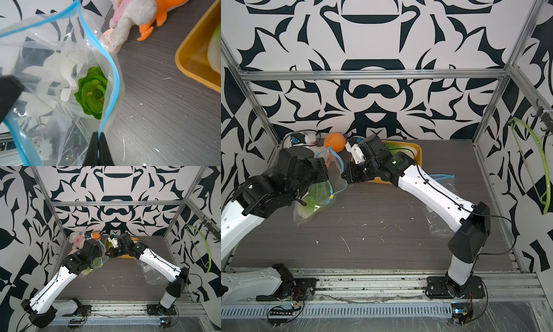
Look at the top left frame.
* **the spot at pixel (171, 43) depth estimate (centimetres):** 33.6
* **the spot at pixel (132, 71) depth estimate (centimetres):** 38.8
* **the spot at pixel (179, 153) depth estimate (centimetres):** 27.5
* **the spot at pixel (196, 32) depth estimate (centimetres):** 25.5
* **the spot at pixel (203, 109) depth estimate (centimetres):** 27.0
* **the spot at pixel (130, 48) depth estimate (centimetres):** 41.1
